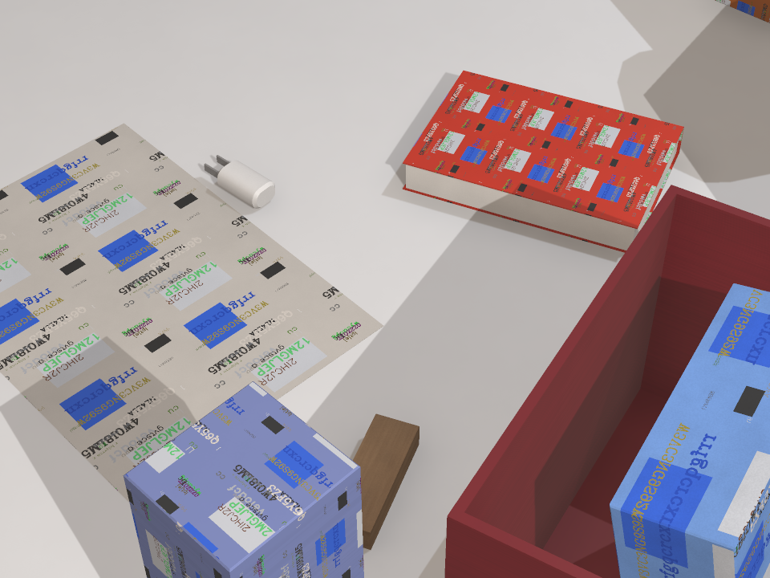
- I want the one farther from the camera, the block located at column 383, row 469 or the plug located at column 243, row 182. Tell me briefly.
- Probably the plug.
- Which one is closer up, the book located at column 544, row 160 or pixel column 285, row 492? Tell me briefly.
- pixel column 285, row 492
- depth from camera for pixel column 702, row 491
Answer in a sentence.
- That's 656 mm.
